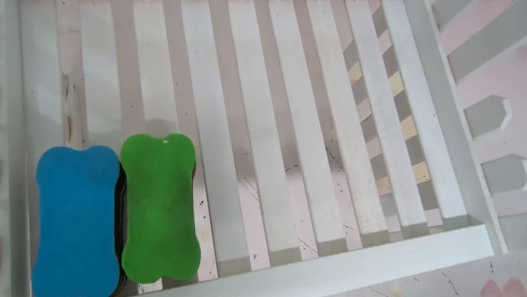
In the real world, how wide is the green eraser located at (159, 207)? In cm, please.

3.3 cm

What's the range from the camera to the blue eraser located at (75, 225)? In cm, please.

15.0 cm

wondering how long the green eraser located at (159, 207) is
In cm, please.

6.6 cm

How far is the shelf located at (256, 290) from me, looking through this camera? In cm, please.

16.7 cm

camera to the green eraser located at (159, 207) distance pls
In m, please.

0.157 m

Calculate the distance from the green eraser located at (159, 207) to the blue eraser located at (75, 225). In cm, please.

3.9 cm

